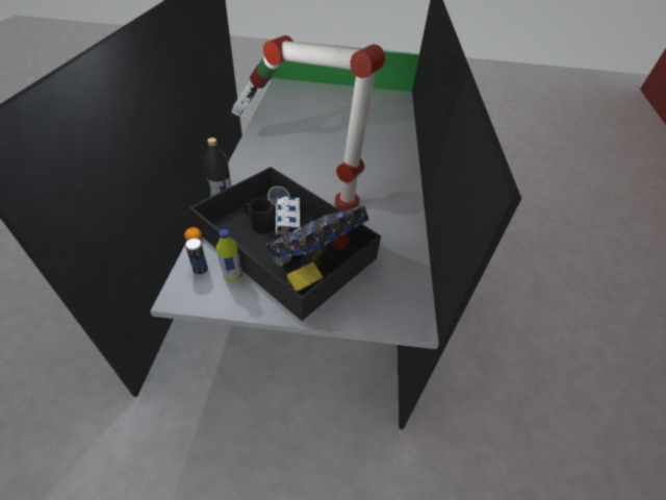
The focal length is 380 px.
What's the distance to the spot at pixel x=232, y=226 from the camera position (cm)?
155cm.
Estimate the distance from the camera to the box at x=317, y=234. I need it in cm.
118cm.
Need the farther of the bottle at x=216, y=168 and the sponge at x=304, y=277 from the camera.
The bottle.
